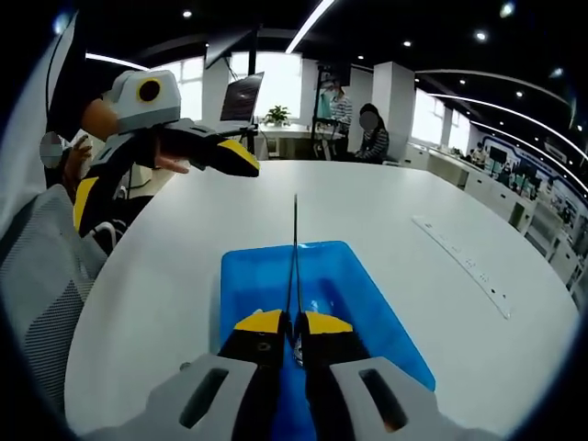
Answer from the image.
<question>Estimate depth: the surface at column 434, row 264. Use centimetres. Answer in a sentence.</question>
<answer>In camera coordinates, the surface at column 434, row 264 has a depth of 24.1 cm.</answer>
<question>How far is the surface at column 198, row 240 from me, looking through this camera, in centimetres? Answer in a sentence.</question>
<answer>The surface at column 198, row 240 appears at a camera distance of 26.4 cm.</answer>
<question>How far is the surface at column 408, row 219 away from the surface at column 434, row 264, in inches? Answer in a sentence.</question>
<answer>The surface at column 434, row 264 lies at a distance from the surface at column 408, row 219 of about 5.6 in.</answer>
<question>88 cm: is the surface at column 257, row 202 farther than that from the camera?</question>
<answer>no</answer>
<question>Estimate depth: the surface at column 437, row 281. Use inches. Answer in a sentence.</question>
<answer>From where the picture was taken, the surface at column 437, row 281 is about 8.3 in away.</answer>
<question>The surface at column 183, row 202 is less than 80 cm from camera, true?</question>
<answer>yes</answer>
